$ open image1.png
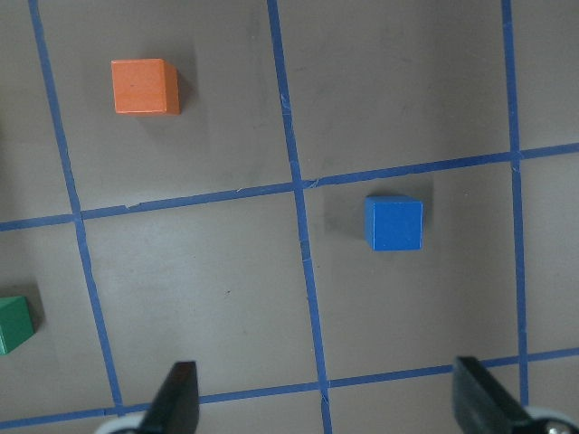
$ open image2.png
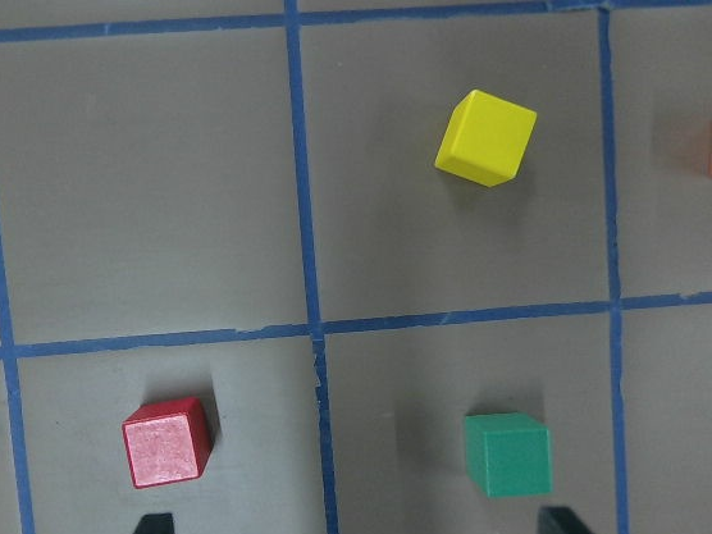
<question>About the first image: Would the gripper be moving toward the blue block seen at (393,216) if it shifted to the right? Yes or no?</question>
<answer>Yes</answer>
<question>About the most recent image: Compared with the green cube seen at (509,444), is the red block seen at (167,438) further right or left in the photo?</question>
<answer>Left</answer>
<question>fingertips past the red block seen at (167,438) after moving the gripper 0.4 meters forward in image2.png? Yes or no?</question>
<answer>Yes</answer>
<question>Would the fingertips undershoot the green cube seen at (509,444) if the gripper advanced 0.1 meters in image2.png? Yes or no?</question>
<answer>Yes</answer>
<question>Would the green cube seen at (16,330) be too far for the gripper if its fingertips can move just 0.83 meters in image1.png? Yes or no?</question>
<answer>No</answer>
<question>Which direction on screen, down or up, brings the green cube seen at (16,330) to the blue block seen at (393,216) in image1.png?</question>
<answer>Up</answer>
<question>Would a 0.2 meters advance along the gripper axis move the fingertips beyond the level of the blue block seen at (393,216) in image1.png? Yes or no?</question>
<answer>No</answer>
